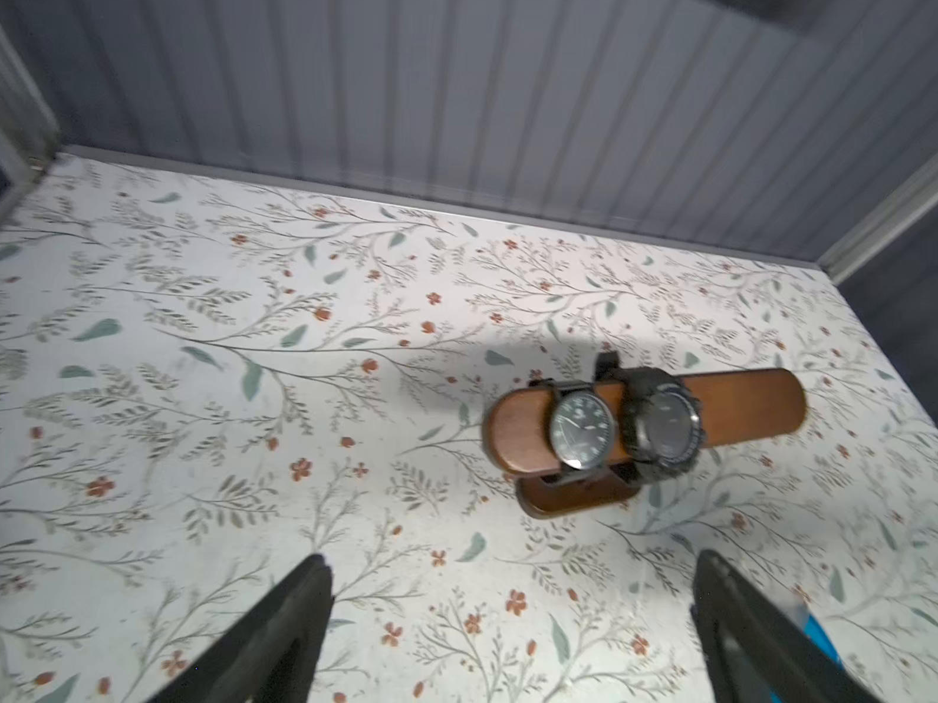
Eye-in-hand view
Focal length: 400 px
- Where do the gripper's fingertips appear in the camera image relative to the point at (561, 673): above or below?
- Above.
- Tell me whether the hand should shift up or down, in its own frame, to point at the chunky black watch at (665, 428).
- Down.
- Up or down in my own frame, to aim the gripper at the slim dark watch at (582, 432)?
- Down.
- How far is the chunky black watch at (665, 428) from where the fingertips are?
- 15.8 centimeters.
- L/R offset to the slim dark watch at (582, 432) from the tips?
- 4.2 centimeters right.
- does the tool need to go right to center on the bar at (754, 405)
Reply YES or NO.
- YES.
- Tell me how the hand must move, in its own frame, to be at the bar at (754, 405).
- 17.4 centimeters right; 7.0 centimeters down; 16.8 centimeters forward.
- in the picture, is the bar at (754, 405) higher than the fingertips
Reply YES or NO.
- YES.
